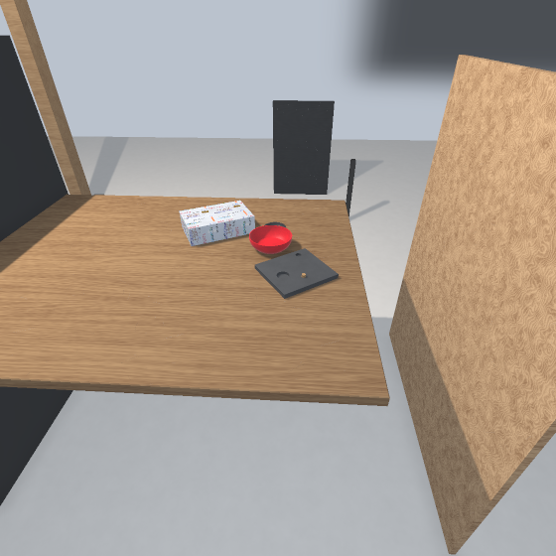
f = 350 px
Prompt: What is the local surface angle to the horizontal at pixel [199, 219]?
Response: 0°

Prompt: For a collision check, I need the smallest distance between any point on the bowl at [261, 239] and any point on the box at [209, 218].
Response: 1.8 inches

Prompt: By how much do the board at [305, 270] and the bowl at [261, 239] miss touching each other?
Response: 0.8 inches

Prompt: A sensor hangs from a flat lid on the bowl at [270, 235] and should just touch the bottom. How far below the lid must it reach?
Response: 1.5 inches

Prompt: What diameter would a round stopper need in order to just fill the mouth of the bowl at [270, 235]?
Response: 5.3 inches

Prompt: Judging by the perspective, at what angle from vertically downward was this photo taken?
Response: 54°

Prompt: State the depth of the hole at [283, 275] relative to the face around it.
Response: 0.3 inches

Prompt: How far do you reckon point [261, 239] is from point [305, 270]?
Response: 9.2 inches

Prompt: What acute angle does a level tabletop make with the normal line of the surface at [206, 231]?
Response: 1°

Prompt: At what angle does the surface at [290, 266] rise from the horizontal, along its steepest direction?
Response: 0°

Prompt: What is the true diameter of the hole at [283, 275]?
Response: 1.4 inches

